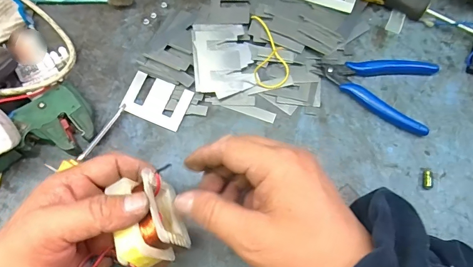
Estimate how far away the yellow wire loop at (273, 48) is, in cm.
38.0
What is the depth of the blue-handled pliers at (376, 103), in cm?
36.8
